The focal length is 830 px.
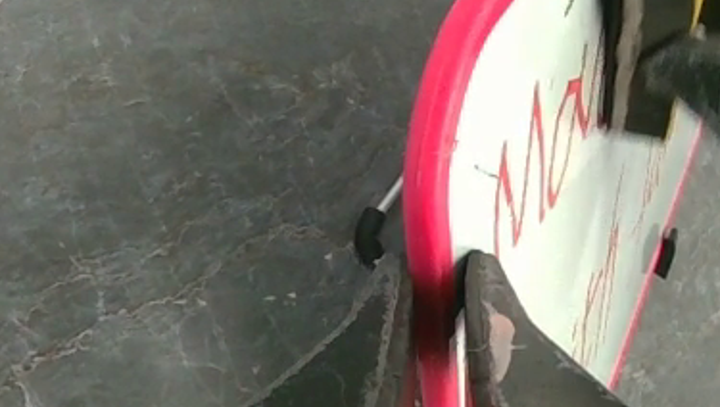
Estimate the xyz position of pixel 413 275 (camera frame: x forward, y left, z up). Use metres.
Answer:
(0.130, -0.009, -0.011)

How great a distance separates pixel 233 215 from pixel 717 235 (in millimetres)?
410

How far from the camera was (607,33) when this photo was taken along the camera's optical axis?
0.636ft

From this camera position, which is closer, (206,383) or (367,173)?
(206,383)

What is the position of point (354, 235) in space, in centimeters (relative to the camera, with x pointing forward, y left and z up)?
(37.4, 0.2, -1.4)

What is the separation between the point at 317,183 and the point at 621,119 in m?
0.18

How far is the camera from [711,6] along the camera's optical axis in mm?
202

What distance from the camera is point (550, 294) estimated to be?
19.4 centimetres

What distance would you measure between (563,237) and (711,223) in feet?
1.49

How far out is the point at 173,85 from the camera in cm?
33.5

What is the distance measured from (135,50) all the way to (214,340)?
11.5 cm

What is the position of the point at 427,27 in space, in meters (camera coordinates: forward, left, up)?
(0.445, -0.037, 0.095)

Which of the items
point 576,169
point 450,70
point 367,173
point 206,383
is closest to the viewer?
point 450,70

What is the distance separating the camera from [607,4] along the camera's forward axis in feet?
0.62

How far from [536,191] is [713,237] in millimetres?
484

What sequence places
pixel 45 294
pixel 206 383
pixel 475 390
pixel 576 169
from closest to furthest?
pixel 475 390
pixel 576 169
pixel 45 294
pixel 206 383

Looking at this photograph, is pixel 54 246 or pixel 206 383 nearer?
pixel 54 246

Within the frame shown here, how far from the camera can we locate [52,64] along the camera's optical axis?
12.04 inches

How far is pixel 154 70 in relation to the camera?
0.33 m

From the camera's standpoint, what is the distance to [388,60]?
41.8 centimetres

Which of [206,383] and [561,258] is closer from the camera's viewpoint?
[561,258]

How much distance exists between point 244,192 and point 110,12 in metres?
0.09

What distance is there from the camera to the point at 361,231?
37.6 cm
